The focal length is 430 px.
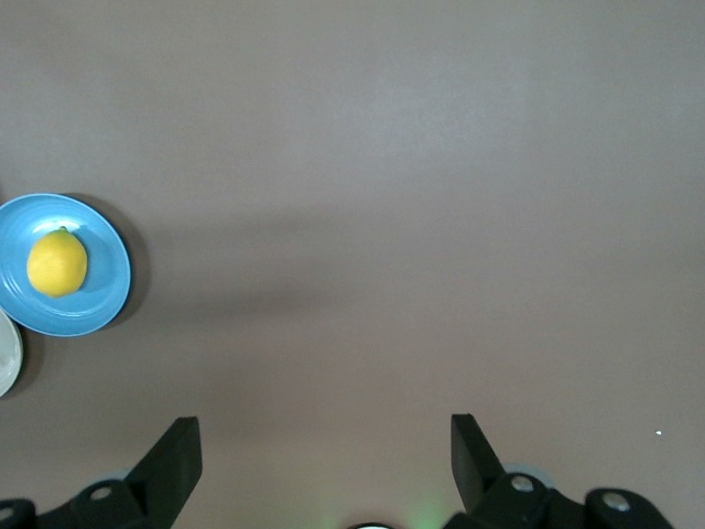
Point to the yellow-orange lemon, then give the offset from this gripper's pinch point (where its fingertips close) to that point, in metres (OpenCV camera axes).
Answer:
[56, 261], offset (-0.362, -0.065, 0.364)

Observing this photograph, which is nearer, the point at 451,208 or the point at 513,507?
the point at 513,507

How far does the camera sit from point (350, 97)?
21.85 inches

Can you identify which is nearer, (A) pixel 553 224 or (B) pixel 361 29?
(B) pixel 361 29

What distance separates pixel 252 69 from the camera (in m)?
0.545

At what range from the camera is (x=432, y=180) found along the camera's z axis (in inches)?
22.87

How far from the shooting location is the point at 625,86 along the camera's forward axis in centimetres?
55.8

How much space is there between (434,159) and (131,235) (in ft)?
1.413

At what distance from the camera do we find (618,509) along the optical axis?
92mm

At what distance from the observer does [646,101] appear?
0.563 m

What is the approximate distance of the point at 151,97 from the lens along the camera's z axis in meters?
0.550

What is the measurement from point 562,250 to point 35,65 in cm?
74.4

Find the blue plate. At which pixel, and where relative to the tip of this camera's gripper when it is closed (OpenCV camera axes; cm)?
[106,293], offset (-33.8, -2.1, 42.9)

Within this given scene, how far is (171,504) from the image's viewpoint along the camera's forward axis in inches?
4.89

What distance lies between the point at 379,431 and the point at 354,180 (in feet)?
1.274

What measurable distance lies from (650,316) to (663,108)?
296mm

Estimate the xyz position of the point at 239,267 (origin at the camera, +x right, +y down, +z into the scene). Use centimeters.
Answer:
(-16.4, 0.1, 60.4)

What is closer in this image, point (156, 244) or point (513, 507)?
point (513, 507)

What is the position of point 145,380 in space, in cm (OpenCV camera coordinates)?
(-31.7, 17.3, 64.1)
